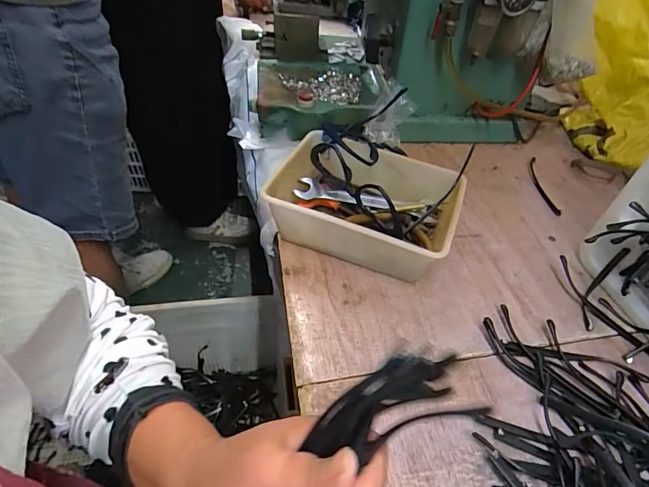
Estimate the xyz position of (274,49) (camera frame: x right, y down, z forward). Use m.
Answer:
(-0.084, -0.330, 0.724)

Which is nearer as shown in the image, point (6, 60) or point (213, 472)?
point (213, 472)

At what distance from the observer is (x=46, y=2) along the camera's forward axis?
55.8 centimetres

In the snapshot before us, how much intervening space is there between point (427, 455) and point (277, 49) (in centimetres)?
65.9

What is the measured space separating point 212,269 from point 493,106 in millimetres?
1043

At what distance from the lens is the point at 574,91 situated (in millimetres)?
807

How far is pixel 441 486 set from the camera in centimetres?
31.9

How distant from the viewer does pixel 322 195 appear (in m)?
0.50

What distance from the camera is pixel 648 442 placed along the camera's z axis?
0.32 meters

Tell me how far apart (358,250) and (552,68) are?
36.1cm

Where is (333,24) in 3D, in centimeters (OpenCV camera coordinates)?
(2.5, -52.9, 101.7)

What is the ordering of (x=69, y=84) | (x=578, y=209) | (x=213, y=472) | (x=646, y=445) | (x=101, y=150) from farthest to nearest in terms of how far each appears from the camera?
(x=101, y=150) → (x=69, y=84) → (x=578, y=209) → (x=646, y=445) → (x=213, y=472)

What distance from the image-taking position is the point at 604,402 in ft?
1.20

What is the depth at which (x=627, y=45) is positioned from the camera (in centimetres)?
62.1

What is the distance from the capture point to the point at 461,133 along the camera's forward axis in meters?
0.66

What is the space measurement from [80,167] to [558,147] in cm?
78.3

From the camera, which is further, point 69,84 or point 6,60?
point 69,84

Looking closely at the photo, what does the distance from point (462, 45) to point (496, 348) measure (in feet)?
1.27

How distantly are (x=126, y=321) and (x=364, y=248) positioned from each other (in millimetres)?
224

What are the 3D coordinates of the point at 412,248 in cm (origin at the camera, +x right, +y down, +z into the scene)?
(8.8, 0.5, 41.0)

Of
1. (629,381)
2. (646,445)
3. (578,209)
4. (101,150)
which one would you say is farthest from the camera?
(101,150)

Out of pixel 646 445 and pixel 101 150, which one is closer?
pixel 646 445

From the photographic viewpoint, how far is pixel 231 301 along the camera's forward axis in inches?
37.09
